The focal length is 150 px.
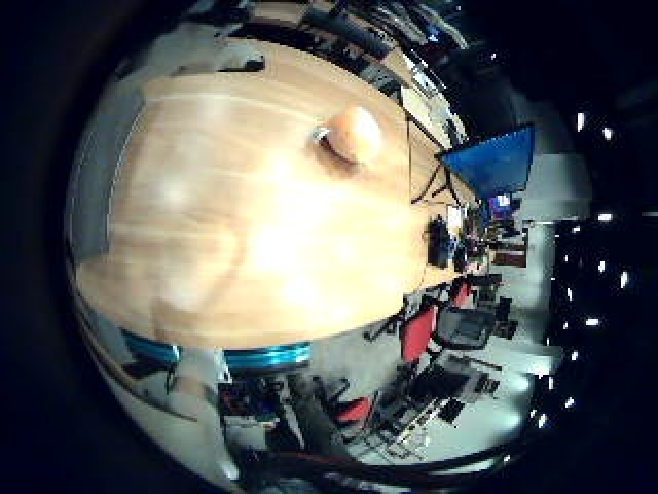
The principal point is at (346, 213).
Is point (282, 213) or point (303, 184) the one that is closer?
point (282, 213)

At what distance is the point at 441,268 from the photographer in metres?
0.707

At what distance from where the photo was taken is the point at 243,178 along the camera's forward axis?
0.233 metres

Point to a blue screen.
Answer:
[492,163]

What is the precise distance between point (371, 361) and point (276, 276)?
6.075 ft

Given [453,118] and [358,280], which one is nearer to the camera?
[358,280]

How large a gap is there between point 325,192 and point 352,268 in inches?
7.11

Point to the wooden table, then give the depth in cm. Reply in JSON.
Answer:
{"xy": [247, 237], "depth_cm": 23.7}

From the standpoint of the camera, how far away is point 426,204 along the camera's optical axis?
629 millimetres

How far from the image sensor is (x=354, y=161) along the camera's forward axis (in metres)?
0.296

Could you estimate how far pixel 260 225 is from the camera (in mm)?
249

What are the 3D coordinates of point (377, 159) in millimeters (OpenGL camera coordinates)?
(98, 184, -403)

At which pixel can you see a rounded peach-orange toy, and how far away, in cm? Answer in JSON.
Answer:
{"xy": [354, 132], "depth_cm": 24.7}

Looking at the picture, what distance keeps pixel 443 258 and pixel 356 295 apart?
1.579ft

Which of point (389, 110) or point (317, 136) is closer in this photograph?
point (317, 136)

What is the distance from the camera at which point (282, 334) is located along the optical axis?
0.258 metres

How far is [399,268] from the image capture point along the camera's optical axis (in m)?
0.445

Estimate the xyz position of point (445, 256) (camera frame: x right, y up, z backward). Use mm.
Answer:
(467, -137, -612)

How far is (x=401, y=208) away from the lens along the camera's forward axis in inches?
17.88

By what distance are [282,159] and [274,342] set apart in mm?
362
